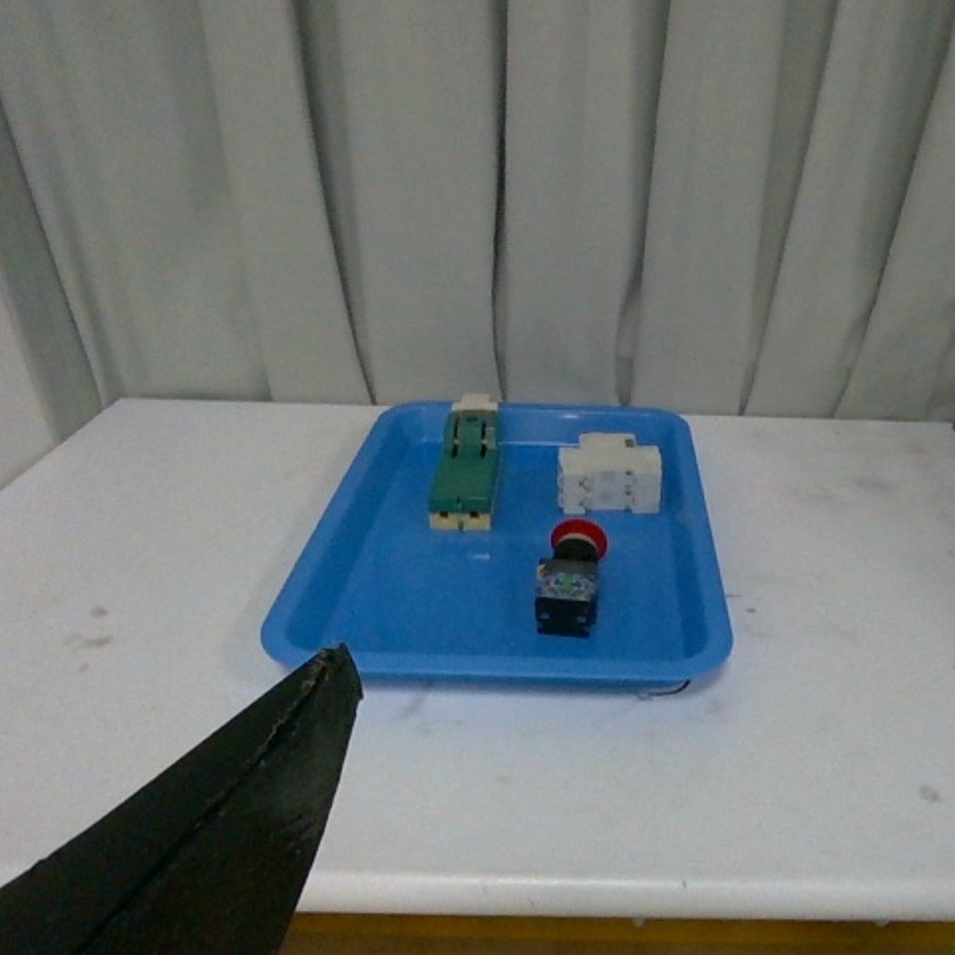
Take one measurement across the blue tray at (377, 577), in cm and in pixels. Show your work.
True span ≈ 26.4 cm
Opposite edges: (313, 531), (714, 554)
Span in the image = √((714 - 313)² + (554 - 531)²) = 402 px
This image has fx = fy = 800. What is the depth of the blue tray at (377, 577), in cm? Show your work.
Distance = focal length × true span / span in the image = 800 × 26.4 / 402 = 52.5 cm
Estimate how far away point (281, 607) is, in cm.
45.2
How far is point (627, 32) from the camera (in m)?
0.552
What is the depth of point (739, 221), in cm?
63.4
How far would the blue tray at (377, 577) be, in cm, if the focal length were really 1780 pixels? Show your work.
Distance = focal length × true span / span in the image = 1780 × 26.4 / 402 = 116.9 cm
